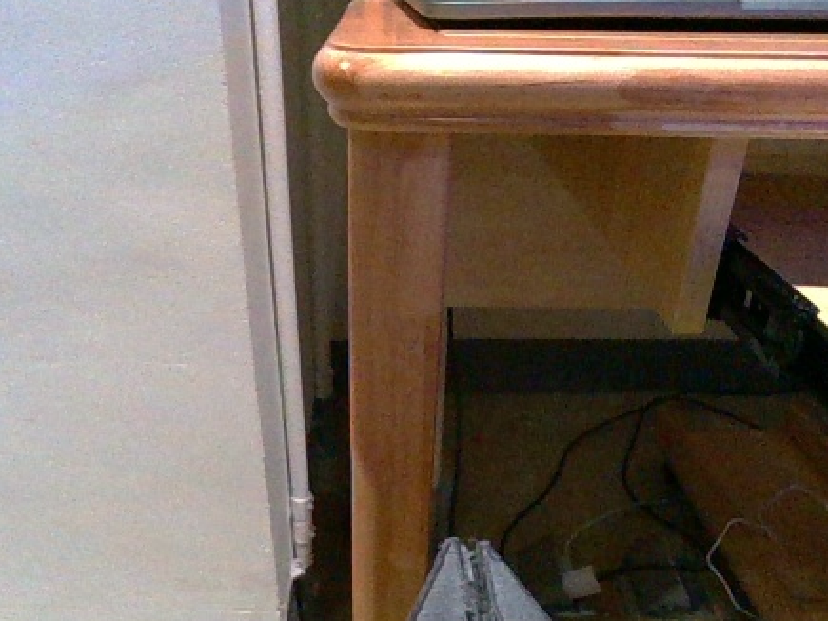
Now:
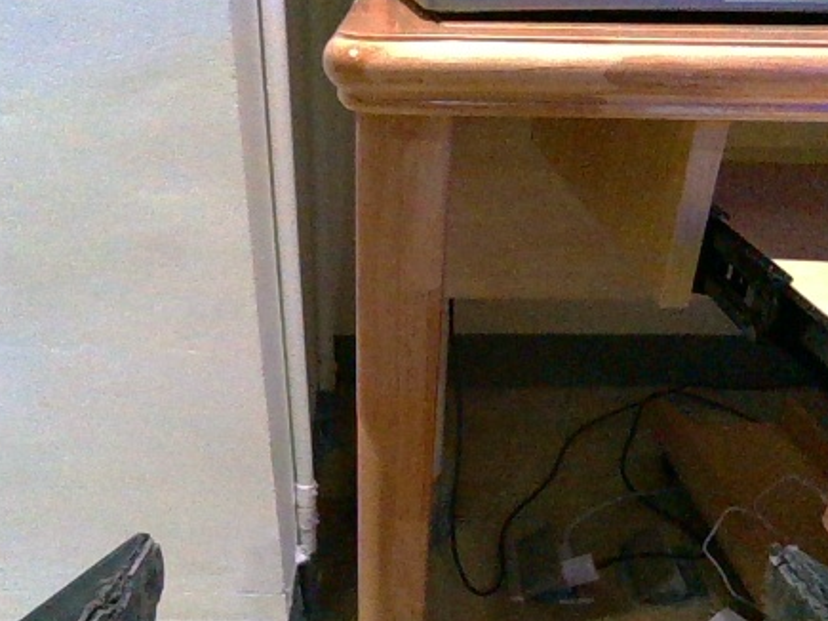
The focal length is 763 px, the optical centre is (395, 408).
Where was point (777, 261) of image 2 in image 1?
[801, 289]
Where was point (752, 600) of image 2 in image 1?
[757, 614]
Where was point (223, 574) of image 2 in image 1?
[216, 591]
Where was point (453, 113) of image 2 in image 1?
[453, 130]
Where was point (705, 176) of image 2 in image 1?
[723, 196]
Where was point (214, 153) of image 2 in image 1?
[204, 161]
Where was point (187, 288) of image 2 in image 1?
[177, 301]
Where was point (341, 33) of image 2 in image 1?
[332, 44]
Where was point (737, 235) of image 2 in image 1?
[756, 259]
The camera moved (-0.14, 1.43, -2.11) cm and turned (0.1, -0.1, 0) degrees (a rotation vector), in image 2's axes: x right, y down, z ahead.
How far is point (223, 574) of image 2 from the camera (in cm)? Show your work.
Same point in image 1: (216, 591)
Lens distortion: small
With the camera's turn undone = (216, 591) rotated by (-0.1, 0.1, 0) degrees = (217, 592)
Parallax in y = 592 − 574 = 18 px
Pixels from centre = 592 − 408 = 184 px
Depth = (focal length × move down − pixels from centre × move ahead) / parallax = (763 × 1.43 − 184 × (-2.11)) / 18 = (1091.09 − (-388.24)) / 18 = 1479.33 / 18 = 82.2 cm
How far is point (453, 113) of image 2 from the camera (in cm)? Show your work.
Same point in image 1: (453, 130)
Lens distortion: small
With the camera's turn undone = (453, 130) rotated by (-0.1, 0.1, 0) degrees = (454, 131)
Parallax in y = 131 − 113 = 18 px
Pixels from centre = 131 − 408 = -277 px
Depth = (focal length × move down − pixels from centre × move ahead) / parallax = (763 × 1.43 − (-277) × (-2.11)) / 18 = (1091.09 − 584.47) / 18 = 506.62 / 18 = 28.1 cm
